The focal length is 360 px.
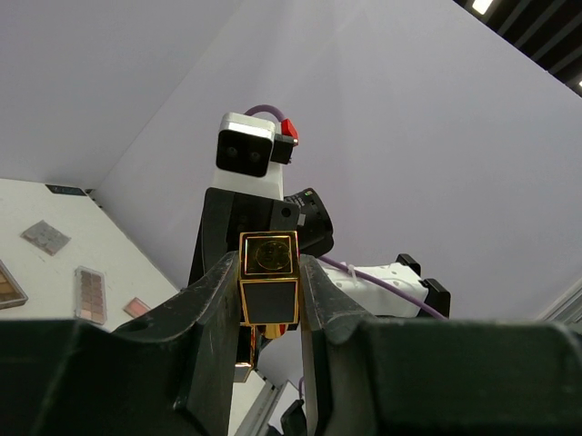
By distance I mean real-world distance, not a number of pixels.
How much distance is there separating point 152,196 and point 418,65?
75.6 cm

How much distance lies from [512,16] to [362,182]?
2395 millimetres

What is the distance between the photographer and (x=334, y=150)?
0.879 meters

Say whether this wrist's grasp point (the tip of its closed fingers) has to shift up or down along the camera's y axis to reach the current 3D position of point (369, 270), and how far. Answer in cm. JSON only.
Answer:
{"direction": "down", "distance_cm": 4.7}

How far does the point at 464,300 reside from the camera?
0.817 m

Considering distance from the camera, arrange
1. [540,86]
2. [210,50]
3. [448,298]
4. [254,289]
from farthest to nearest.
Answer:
[210,50]
[540,86]
[448,298]
[254,289]

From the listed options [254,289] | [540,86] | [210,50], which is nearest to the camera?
[254,289]

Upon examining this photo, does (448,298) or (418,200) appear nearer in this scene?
(448,298)

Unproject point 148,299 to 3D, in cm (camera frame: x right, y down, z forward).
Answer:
(-29.5, 17.0, 77.5)

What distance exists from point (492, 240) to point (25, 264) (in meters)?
0.934

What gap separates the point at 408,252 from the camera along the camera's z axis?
0.840 metres

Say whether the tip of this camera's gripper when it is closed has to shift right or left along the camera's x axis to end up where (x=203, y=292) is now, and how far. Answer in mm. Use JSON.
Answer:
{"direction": "left", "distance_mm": 17}

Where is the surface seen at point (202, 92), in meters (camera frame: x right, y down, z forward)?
(-0.218, -0.344, 0.947)

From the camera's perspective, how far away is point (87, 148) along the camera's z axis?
87.3 centimetres

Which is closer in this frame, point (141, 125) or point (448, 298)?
point (448, 298)

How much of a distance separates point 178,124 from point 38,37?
1.278 ft

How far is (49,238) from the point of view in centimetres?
69.3

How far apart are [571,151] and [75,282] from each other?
1.046 meters

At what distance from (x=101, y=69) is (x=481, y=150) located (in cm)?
84.8

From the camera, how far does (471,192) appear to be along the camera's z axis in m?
0.809

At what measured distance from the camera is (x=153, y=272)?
2.846ft

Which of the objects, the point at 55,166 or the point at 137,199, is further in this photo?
the point at 137,199

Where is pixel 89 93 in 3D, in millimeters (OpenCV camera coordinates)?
(-419, -276, 761)

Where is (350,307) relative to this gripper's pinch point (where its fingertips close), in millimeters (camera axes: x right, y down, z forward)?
(22, 5, -61)

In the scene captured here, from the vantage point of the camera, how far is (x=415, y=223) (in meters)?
0.838

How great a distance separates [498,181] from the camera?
79.6 centimetres

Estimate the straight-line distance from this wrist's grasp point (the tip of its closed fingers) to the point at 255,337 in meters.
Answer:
0.078
